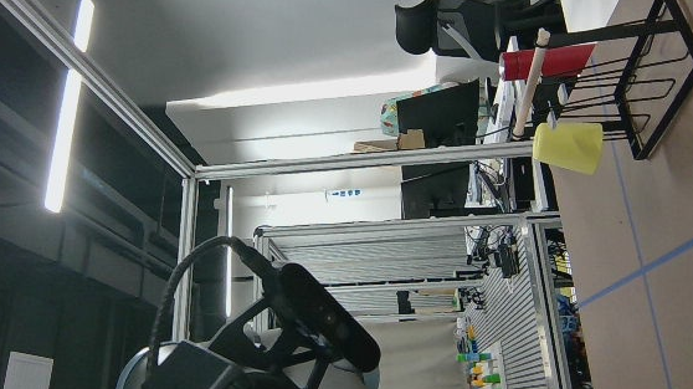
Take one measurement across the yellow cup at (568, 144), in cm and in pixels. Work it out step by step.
Actual size ≈ 6.6 cm
Edges: (568, 123), (568, 168)
Apparent size = 168 - 123 = 45 px
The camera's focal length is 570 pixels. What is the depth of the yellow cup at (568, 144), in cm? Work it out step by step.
Depth = focal length · actual size / apparent size = 570 · 6.6 / 45 = 83.6 cm
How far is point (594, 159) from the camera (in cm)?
82.1
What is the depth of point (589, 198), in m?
1.140
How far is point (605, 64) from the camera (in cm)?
99.0
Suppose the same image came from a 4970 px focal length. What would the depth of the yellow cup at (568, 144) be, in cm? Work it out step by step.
Depth = focal length · actual size / apparent size = 4970 · 6.6 / 45 = 728.9 cm
